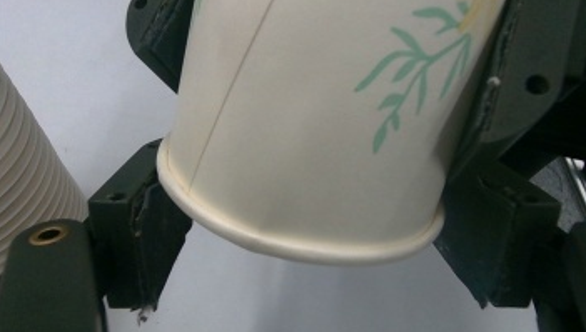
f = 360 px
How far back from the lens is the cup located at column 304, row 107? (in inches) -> About 2.2 in.
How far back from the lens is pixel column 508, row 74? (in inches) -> About 2.6 in.
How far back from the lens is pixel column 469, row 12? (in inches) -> About 2.4 in.
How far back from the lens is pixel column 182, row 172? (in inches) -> About 2.7 in.
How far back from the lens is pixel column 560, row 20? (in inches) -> About 2.6 in.
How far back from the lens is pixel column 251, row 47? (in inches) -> About 2.2 in.
